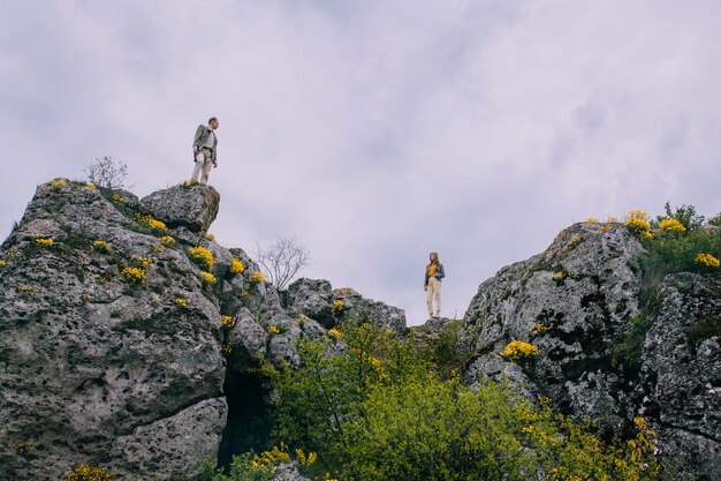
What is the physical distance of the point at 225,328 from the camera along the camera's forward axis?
2175 centimetres

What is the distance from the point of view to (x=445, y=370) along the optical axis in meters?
23.5

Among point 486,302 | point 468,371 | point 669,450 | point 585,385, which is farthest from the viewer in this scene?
point 486,302

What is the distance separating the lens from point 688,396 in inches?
567

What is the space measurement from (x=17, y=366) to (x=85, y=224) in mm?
6901

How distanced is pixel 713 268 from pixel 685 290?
2.69 m

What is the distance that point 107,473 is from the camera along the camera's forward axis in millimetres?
16031

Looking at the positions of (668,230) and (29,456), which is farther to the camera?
(668,230)

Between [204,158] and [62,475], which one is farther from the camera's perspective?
[204,158]

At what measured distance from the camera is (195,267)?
22.4 meters

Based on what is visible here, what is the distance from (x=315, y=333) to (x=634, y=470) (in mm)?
15741

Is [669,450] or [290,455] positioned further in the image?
[290,455]

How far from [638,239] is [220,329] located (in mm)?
17439

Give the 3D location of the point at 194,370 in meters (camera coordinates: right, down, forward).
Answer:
(-5.83, 4.56, 18.27)

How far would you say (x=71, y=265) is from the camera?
18.7 meters

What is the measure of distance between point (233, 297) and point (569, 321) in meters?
14.4

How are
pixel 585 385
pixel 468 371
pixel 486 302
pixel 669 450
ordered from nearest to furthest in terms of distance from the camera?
1. pixel 669 450
2. pixel 585 385
3. pixel 468 371
4. pixel 486 302

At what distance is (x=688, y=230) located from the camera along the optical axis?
870 inches

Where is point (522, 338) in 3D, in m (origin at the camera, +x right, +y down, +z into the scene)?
(6.32, 3.83, 20.39)

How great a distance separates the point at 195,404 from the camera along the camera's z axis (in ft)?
59.1

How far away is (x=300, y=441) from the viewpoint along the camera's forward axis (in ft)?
63.7

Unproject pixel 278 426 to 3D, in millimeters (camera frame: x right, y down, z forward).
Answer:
(-3248, 7314, 20578)

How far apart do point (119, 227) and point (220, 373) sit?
789 centimetres
